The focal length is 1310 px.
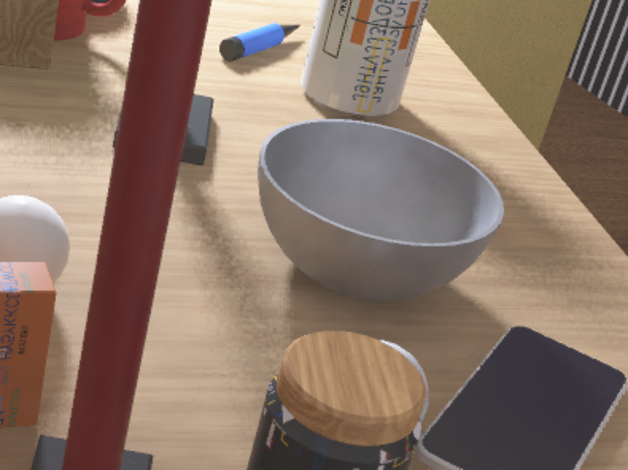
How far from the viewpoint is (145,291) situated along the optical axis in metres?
0.521

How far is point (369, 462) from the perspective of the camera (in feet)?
1.704

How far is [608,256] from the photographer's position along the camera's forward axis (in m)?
0.930

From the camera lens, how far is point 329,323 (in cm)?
77.6

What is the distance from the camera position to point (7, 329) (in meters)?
0.599

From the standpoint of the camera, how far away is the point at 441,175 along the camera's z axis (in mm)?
863

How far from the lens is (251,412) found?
68.7 centimetres

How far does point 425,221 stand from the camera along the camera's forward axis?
0.863m

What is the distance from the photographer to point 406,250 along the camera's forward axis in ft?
2.432
